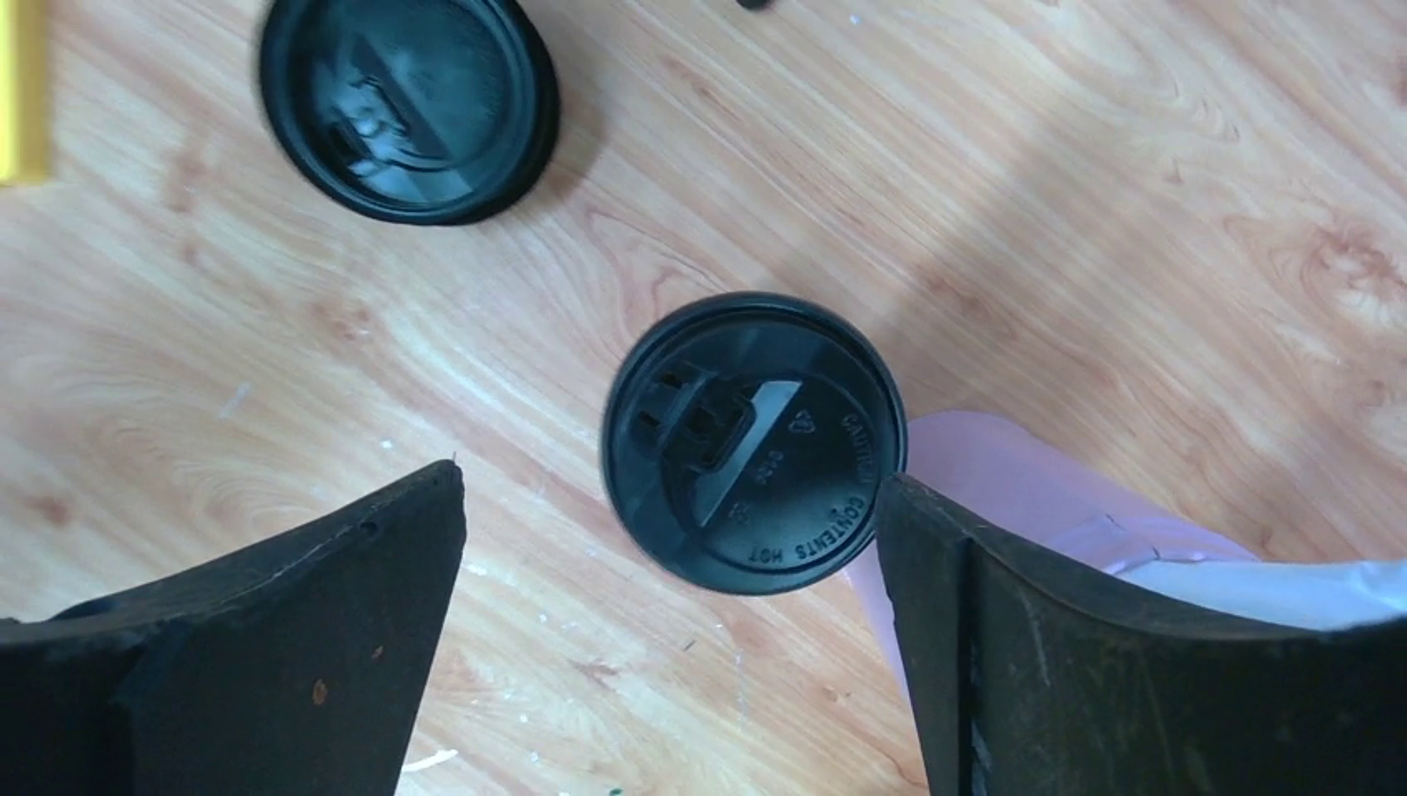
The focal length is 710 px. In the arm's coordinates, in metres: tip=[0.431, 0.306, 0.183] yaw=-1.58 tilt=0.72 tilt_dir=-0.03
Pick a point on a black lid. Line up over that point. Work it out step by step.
Black lid: pixel (754, 438)
Going straight down, the gripper lands at: (673, 434)
Gap right in the image ≈ 0.022 m
Gap up in the image ≈ -0.002 m
Image right, in the arm's axes = (cos(yaw), sin(yaw)) = (cos(-1.58), sin(-1.58)) = (-0.009, -1.000)
Image up, in the arm's axes = (-sin(yaw), cos(yaw)) = (1.000, -0.009)
Move = gap right · image right + gap up · image up = 0.022 · (-0.009, -1.000) + (-0.002) · (1.000, -0.009) = (-0.002, -0.022) m
Goal = tip + move = (0.431, 0.306) + (-0.002, -0.022) = (0.429, 0.284) m
Distance to move = √((-0.002)² + (-0.022)²) = 0.022 m
Lined up before the move (within 0.02 m)? 0.022 ≥ 0.02, so no
